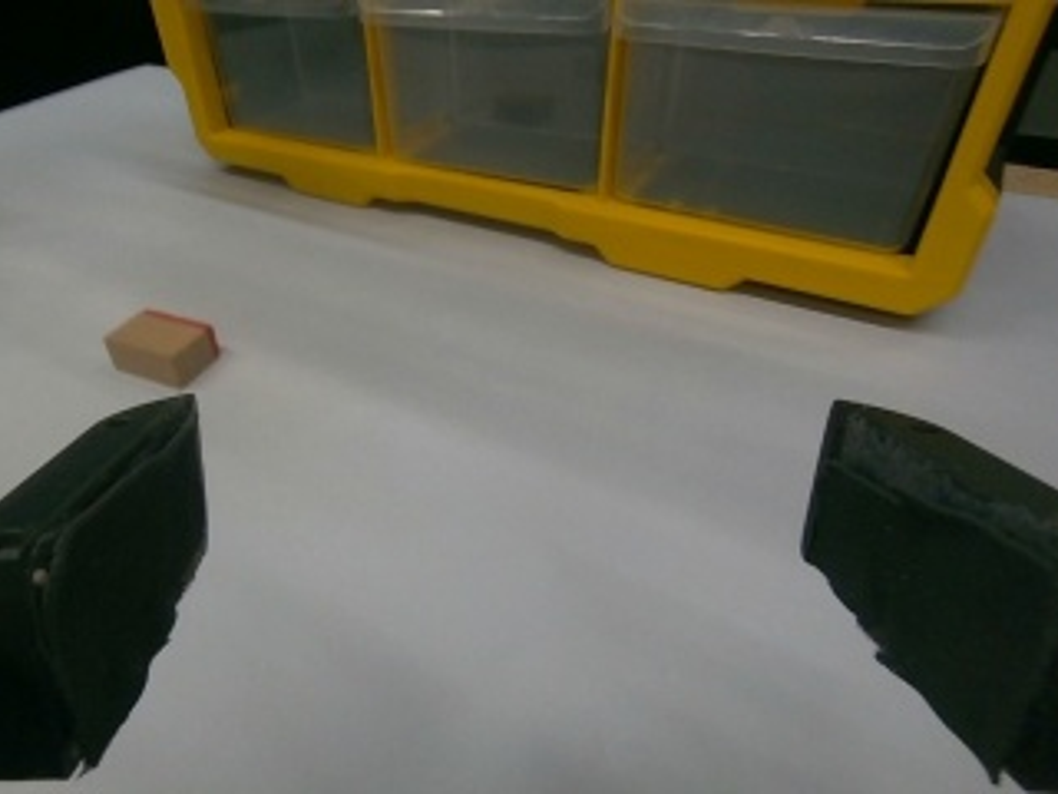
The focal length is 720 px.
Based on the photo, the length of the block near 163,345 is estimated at 4 cm.
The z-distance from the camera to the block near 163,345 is 27 cm.
